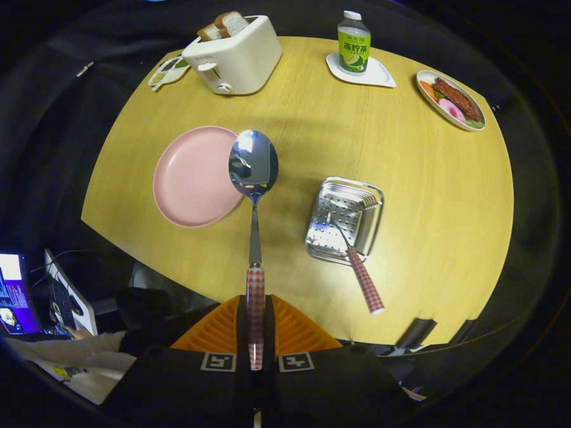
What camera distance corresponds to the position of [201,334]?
0.08 metres

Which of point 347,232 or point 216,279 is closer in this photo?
point 347,232

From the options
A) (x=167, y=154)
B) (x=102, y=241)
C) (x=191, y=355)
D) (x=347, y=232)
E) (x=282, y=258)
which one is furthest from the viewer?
(x=102, y=241)

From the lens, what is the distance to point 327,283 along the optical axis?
301mm

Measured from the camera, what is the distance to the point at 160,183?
0.35 meters

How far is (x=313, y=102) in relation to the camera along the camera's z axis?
1.123 feet

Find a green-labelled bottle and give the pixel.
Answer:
[354, 42]

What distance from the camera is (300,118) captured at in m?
0.34

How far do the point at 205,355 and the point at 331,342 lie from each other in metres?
0.06

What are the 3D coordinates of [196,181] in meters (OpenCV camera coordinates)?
(-0.162, -0.071, 0.352)

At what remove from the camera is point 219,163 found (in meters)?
0.35

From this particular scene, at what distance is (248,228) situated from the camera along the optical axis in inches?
13.11

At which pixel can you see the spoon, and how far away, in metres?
(254,172), 0.163 metres

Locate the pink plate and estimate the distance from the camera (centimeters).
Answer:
(193, 176), 35.4 centimeters

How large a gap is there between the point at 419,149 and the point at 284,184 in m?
0.26

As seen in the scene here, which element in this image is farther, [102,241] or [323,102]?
[102,241]

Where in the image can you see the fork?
(358, 270)

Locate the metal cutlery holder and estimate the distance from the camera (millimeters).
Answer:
(346, 217), 288 millimeters

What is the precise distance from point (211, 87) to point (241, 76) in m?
0.09

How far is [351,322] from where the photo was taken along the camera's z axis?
28.6cm

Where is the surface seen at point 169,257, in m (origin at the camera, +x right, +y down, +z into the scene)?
(-0.228, 0.100, 0.358)

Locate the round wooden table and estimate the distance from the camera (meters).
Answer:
[419, 191], 0.291 meters

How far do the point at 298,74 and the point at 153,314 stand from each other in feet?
3.48
